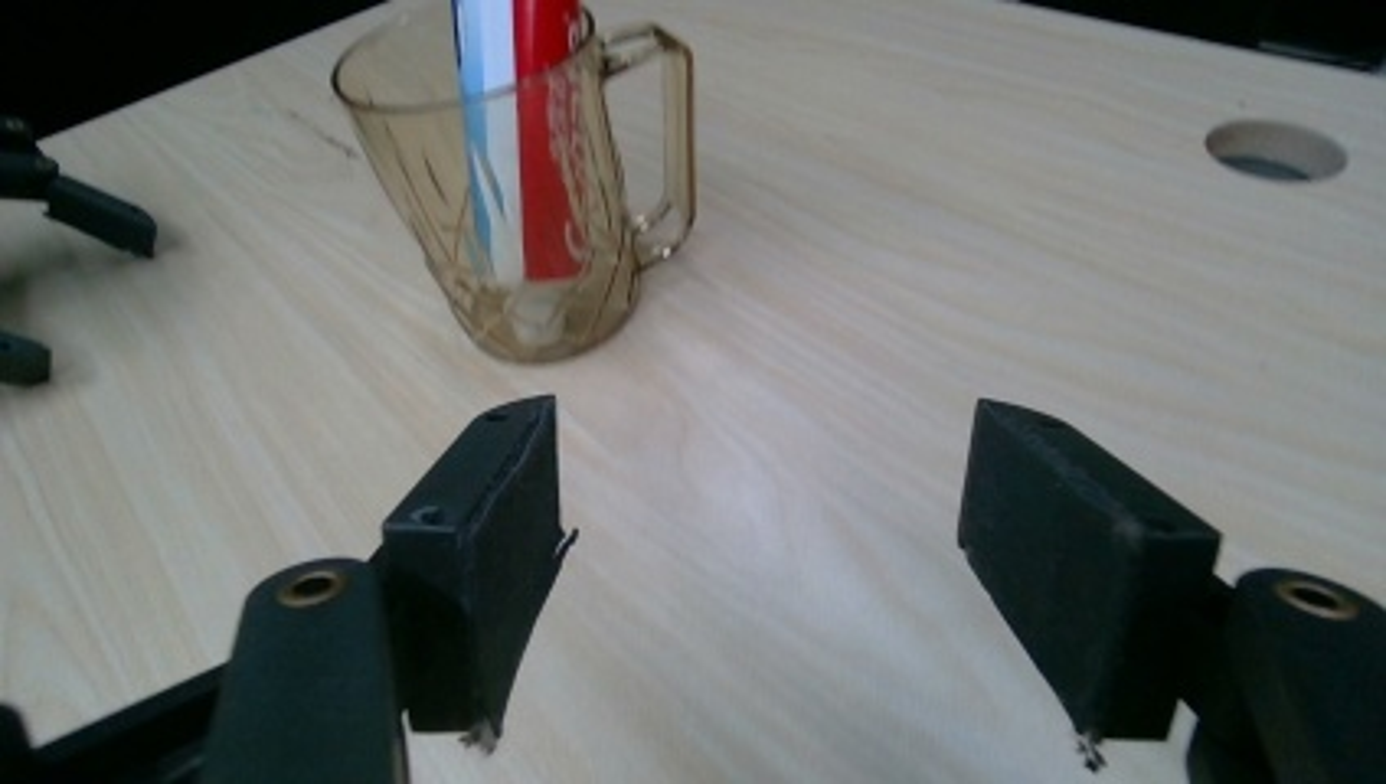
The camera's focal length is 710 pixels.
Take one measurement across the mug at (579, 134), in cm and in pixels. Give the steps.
Real size ≈ 11.1 cm
Edge pixels: (412, 228), (692, 72)
Size in pixels = √((692 - 412)² + (228 - 72)²) = 321 px
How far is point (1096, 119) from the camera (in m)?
0.321
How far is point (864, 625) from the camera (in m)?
0.184
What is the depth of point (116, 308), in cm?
31.4
